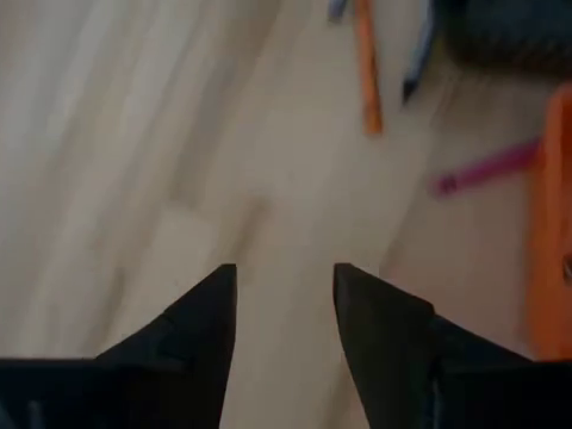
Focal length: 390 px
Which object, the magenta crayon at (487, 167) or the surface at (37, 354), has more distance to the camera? The surface at (37, 354) is further.
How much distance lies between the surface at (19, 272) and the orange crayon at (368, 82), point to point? Around 10.2 inches.
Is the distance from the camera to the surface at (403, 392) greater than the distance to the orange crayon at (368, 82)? nope
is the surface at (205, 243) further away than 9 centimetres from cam yep
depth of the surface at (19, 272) Estimated at 10.0 inches.
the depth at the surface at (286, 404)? It's about 8.2 inches away.
